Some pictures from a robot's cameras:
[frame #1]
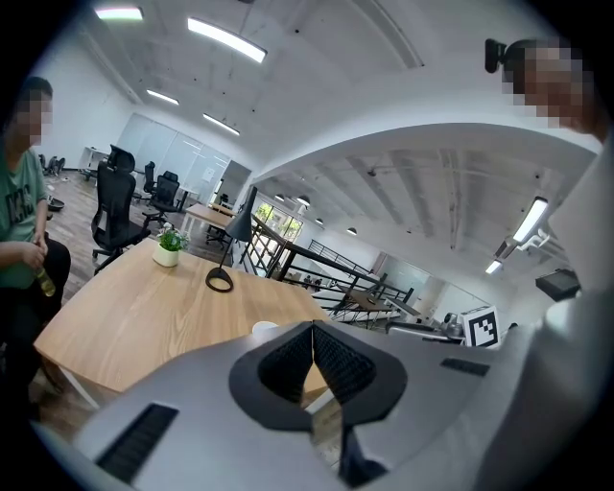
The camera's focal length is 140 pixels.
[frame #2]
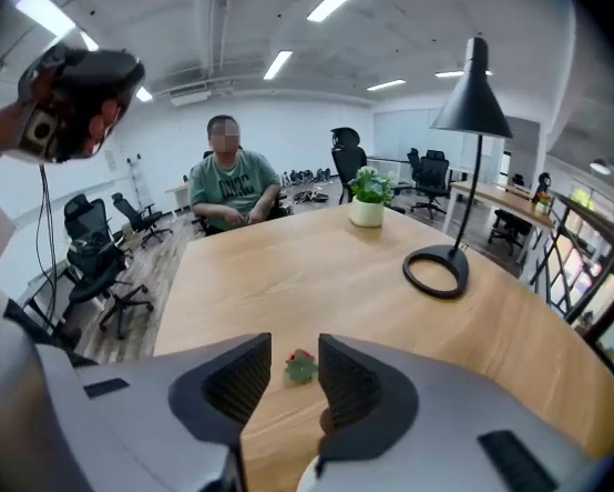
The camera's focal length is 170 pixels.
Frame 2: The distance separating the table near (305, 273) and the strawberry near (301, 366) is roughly 0.20 m.
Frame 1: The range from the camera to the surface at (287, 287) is 1.06 m.
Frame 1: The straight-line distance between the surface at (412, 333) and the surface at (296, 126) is 4.22 m.
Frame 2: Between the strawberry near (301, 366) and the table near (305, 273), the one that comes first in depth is the strawberry.
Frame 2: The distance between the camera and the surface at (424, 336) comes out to 0.21 m.
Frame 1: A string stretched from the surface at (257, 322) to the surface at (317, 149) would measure 1.89 m.
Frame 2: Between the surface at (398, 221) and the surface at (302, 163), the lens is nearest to the surface at (398, 221).
